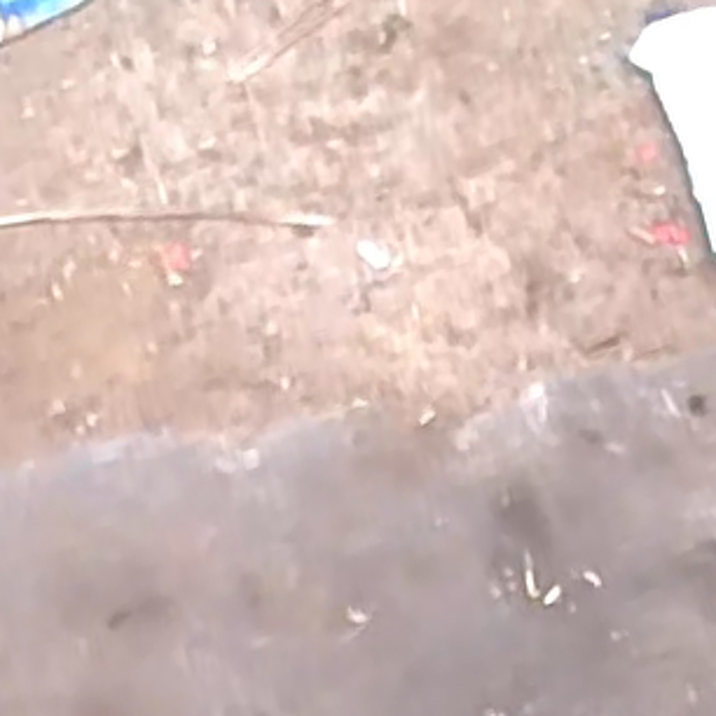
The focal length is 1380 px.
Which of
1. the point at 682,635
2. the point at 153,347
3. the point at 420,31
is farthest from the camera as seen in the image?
the point at 420,31

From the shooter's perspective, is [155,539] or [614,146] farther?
[614,146]

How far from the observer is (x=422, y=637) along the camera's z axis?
1.958 ft

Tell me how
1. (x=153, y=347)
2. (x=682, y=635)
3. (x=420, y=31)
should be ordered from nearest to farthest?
(x=682, y=635), (x=153, y=347), (x=420, y=31)

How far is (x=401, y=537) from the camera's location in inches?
24.13

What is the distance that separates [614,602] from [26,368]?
385 mm

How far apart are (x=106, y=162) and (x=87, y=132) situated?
2.9 cm

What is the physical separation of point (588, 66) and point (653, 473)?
33.5cm

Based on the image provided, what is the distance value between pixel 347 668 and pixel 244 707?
4.7 cm

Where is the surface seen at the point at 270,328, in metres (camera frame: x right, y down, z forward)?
(-0.050, -0.017, 0.799)

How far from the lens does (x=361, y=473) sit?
62.6cm

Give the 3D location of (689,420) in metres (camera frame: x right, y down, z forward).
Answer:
(0.149, 0.028, 0.617)

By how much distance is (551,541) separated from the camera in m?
0.603

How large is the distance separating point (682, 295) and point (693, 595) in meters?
0.235

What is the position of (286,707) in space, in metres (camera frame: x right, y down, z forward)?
(-0.029, 0.146, 0.603)

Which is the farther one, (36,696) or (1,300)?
(1,300)

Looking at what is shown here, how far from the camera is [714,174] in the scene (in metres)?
0.800

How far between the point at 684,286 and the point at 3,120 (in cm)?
44.3

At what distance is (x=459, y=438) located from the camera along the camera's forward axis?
630 millimetres

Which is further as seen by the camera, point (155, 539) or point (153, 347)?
point (153, 347)

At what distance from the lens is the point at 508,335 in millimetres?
776

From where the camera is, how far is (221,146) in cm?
86.4

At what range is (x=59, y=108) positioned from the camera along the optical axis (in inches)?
35.08
